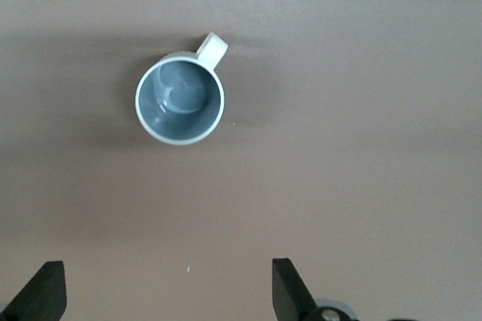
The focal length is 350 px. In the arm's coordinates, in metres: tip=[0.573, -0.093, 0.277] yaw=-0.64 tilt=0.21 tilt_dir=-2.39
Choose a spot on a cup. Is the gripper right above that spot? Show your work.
Cup: at (180, 99)
Spot straight below the gripper: (187, 136)
Error right in the picture ≈ -0.011 m
Error up in the picture ≈ 0.020 m
Picture right, in the arm's axes = (cos(yaw), sin(yaw)) = (cos(-0.64), sin(-0.64)) = (0.802, -0.597)
Picture up, in the arm's axes = (-sin(yaw), cos(yaw)) = (0.597, 0.802)
Move = error right * picture right + error up * picture up = -0.011 * (0.802, -0.597) + 0.020 * (0.597, 0.802) = (0.003, 0.023) m
Target = tip + move = (0.573, -0.093) + (0.003, 0.023) = (0.576, -0.070) m
Length of the move = sqrt(0.003^2 + 0.023^2) = 0.023 m
Lined up (within 0.02 m)? 0.023 >= 0.02, so no
